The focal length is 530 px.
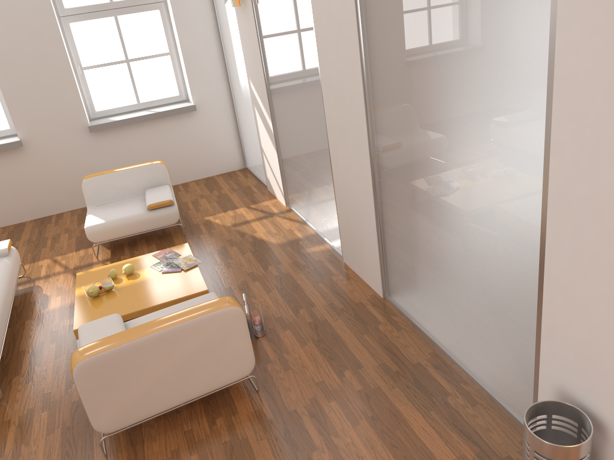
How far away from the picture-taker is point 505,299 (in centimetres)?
252

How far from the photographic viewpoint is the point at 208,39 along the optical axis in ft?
22.0

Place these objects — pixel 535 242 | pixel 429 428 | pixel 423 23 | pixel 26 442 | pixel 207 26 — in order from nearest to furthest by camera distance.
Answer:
1. pixel 535 242
2. pixel 423 23
3. pixel 429 428
4. pixel 26 442
5. pixel 207 26

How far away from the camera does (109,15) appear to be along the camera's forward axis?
6516 millimetres

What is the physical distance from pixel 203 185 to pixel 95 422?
456cm

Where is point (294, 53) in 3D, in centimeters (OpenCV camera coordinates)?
(-11, -145, 436)

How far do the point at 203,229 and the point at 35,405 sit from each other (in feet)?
8.54

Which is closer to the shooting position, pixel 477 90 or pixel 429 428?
pixel 477 90

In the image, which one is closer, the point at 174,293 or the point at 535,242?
the point at 535,242

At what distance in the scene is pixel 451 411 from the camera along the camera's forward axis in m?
2.83

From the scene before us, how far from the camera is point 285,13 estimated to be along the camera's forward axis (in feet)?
14.1

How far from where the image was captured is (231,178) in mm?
7115

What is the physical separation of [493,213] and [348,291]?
5.98 feet

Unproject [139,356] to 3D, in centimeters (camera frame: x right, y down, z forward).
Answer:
(-86, 65, 272)

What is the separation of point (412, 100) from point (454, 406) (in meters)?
1.65

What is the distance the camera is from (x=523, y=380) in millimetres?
2565

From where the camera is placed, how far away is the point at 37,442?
120 inches

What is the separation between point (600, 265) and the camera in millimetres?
1895

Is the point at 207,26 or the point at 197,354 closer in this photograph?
the point at 197,354

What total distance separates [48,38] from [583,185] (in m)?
6.12

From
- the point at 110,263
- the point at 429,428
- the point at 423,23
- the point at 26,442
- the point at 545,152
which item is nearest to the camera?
the point at 545,152

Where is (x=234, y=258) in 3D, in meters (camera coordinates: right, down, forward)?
(-0.67, 0.26, 4.89)

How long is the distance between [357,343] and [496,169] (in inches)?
63.4
